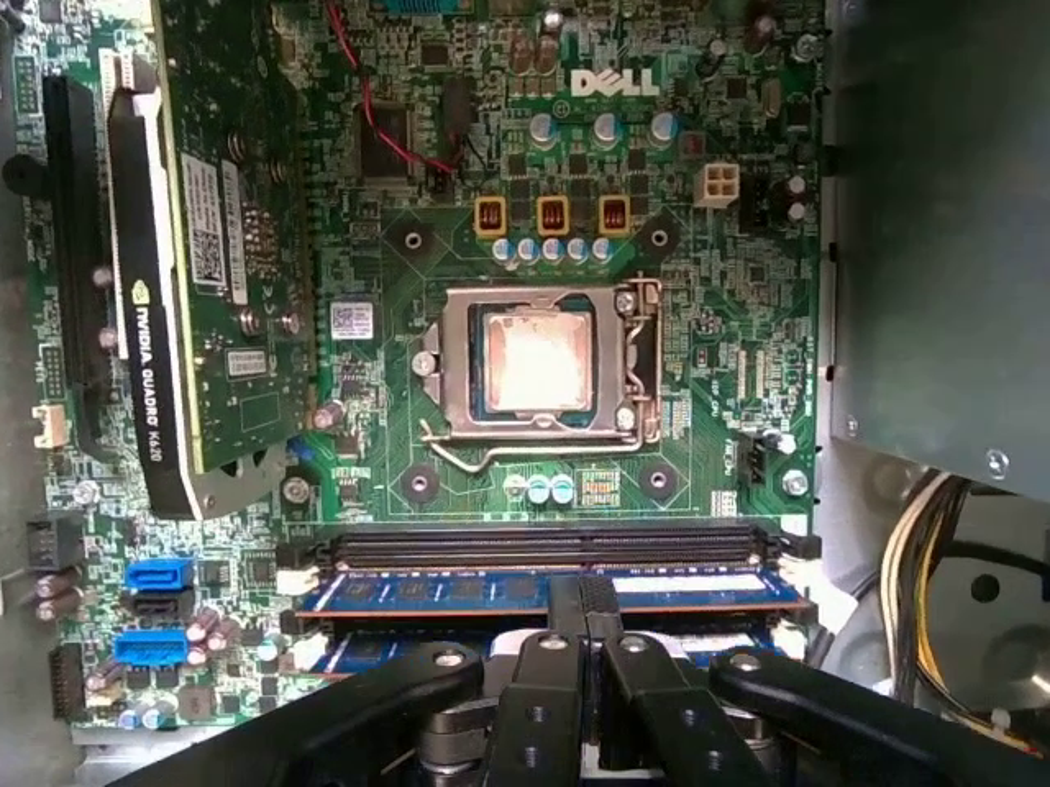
So how long's the CPU socket located at 522,364?
[A] 7.3 centimeters [B] 13.1 centimeters [C] 4.0 centimeters [D] 23.5 centimeters
Answer: [A]
Confirm or deny: the CPU socket located at 522,364 is wider than 10 centimeters.
[A] Yes [B] No
Answer: [B]
